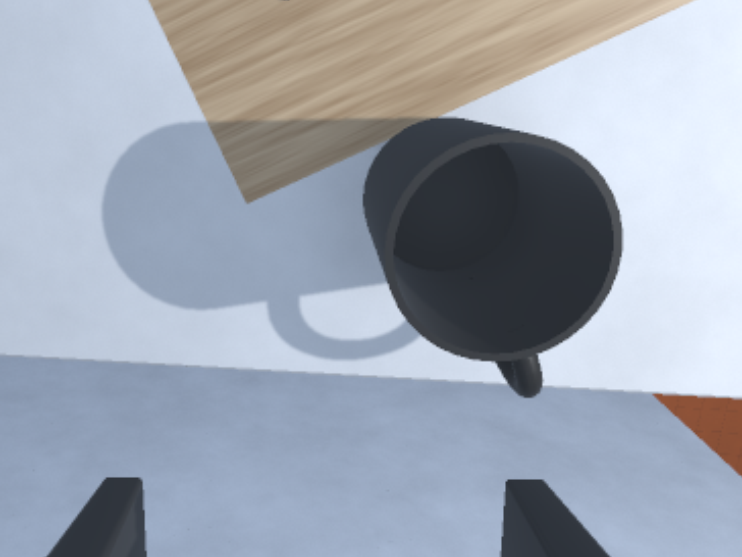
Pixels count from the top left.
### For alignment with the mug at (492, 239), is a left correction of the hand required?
No.

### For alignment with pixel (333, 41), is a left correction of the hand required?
No.

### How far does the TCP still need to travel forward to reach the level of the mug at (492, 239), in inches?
Close to 8.7in.

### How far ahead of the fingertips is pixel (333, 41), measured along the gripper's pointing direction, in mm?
About 219mm, forward only.

